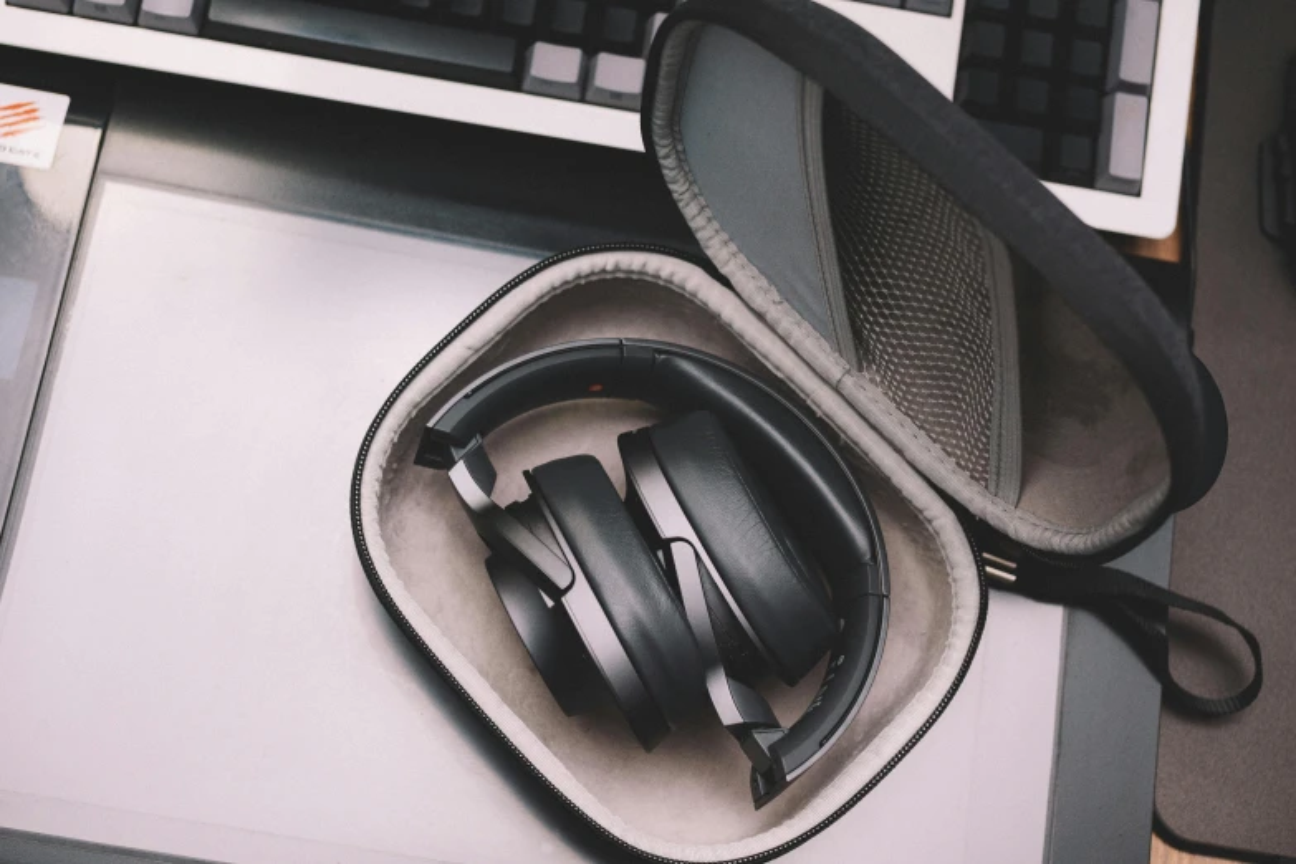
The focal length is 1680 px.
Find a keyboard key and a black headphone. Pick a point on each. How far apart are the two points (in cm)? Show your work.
Keyboard key: pixel (1123, 143), depth ≈ 61.9 cm
Black headphone: pixel (677, 548), depth ≈ 57.6 cm
Offset in the image plane ≈ 22.1 cm
Depth offset = 61.9 - 57.6 = 4.3 cm
Straight-line distance = √(offset in the image plane² + depth offset²) = √(22.1² + 4.3²) = 22.5 cm
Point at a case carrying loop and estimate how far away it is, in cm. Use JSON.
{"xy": [1132, 621], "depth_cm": 63.0}
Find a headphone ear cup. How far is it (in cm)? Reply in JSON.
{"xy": [748, 543], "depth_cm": 57.7}
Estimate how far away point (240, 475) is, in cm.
62.3
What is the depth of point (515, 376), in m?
0.595
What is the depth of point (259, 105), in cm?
64.6
